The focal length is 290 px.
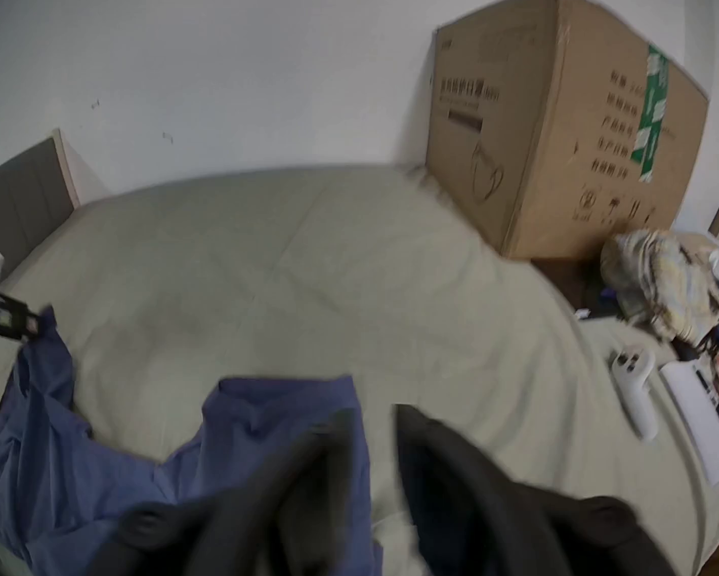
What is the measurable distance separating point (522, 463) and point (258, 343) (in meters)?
0.371

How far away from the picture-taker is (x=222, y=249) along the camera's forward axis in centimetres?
56.6

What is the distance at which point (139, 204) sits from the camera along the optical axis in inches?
31.62

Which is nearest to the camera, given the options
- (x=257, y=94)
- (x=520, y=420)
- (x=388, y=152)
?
(x=520, y=420)

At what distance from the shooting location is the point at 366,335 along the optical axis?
402 millimetres

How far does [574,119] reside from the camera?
1.057ft

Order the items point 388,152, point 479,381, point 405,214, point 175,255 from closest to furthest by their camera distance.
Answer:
point 479,381
point 175,255
point 405,214
point 388,152

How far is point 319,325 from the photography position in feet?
1.365

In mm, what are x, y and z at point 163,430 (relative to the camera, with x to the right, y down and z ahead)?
(-247, 176, 282)

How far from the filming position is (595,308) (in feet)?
1.406

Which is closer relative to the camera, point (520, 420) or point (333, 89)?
point (520, 420)

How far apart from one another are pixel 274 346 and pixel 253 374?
5.0cm

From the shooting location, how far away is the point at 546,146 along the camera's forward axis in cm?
36.1

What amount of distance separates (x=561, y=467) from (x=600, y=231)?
19.14 inches

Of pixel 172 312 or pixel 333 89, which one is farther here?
pixel 333 89

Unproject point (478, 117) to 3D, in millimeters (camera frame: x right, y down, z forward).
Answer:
(261, -382, 541)

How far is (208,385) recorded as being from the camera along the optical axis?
0.337 m

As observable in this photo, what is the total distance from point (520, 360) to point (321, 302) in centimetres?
31.1

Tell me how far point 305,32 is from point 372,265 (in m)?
0.785

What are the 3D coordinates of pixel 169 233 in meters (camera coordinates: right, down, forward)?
(-0.485, -0.136, 0.632)

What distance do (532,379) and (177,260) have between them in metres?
0.680

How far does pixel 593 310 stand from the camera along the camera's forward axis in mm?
425

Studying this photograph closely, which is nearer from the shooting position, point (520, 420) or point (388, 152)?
point (520, 420)
